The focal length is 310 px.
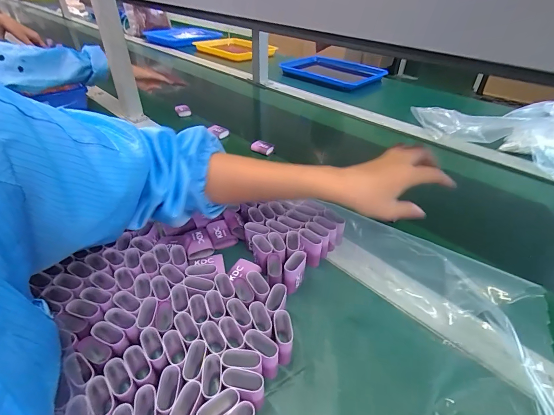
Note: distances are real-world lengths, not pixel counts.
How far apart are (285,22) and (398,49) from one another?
14.7 cm

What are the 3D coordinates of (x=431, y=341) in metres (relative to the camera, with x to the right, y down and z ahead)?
(0.161, 0.140, 0.322)

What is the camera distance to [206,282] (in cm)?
33.0

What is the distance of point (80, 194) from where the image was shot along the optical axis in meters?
0.251

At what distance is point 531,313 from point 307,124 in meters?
0.672

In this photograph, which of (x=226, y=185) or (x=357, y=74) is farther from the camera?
(x=357, y=74)

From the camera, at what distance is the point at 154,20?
167.6 centimetres

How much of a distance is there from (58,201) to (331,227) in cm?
28.8

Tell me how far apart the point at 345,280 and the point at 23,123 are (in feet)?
1.129

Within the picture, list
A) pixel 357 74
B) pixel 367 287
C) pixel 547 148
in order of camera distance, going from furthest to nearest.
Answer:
1. pixel 357 74
2. pixel 547 148
3. pixel 367 287

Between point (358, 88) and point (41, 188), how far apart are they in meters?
1.022

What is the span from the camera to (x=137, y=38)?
1.604m

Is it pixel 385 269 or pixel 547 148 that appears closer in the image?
pixel 385 269

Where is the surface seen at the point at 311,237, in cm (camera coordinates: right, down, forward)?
(4.4, 3.8, 38.5)

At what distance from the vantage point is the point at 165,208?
33.4 centimetres

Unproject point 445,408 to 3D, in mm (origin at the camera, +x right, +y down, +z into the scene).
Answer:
(138, 166, 253)

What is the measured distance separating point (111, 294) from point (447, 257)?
36.9 cm

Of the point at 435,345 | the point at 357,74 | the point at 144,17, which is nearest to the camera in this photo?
the point at 435,345

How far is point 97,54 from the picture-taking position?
2.427ft

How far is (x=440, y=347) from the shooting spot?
31.4 cm

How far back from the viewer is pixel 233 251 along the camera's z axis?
1.392 feet

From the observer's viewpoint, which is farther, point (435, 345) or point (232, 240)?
point (232, 240)

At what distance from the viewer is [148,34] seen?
5.191 feet
